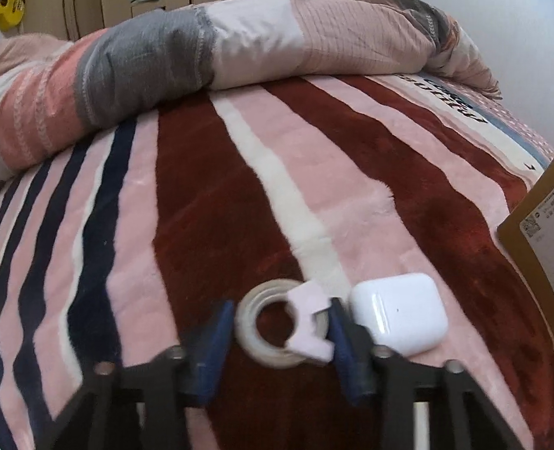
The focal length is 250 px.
Is point (295, 424) out past 20 centimeters from the camera? Return a boolean.
=> false
Camera-to-point (112, 194) range?
=> about 18.2 centimeters
From the camera, how far is point (338, 230)?
=> about 14.7 centimeters
How much distance lies between point (156, 217) and point (281, 276), point to point?
=> about 9.5 centimeters
Find the real distance, not the image one, between point (295, 424) and point (62, 273).
=> about 17.4 centimeters
Give the depth of point (62, 273) relative to the camera.
=> about 12.8 centimeters
